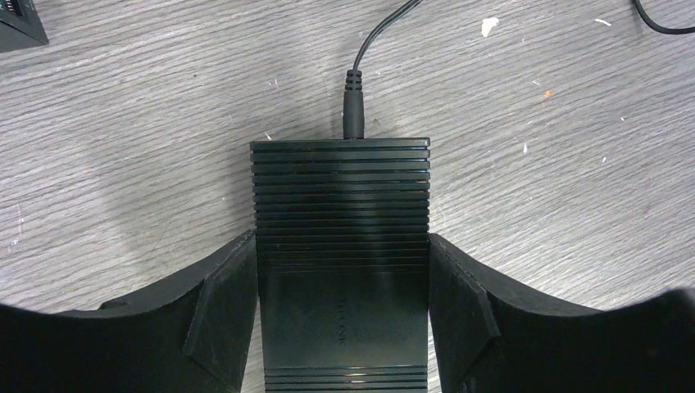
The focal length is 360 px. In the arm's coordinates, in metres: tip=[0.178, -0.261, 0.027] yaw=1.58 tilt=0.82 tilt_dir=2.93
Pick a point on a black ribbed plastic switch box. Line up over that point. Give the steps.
Black ribbed plastic switch box: pixel (22, 34)
Spot straight below the gripper: (341, 241)
Error right in the image ≈ -0.112 m
Error up in the image ≈ 0.077 m
Image right, in the arm's axes = (cos(yaw), sin(yaw)) = (cos(1.58), sin(1.58)) = (-0.009, 1.000)
Image up, in the arm's axes = (-sin(yaw), cos(yaw)) = (-1.000, -0.009)
Move = error right * image right + error up * image up = -0.112 * (-0.009, 1.000) + 0.077 * (-1.000, -0.009) = (-0.076, -0.113) m
Goal = tip + move = (0.178, -0.261) + (-0.076, -0.113) = (0.102, -0.374) m
Length of the move = sqrt((-0.076)^2 + (-0.113)^2) = 0.136 m
Lined up to begin with (within 0.02 m)? 0.136 >= 0.02, so no
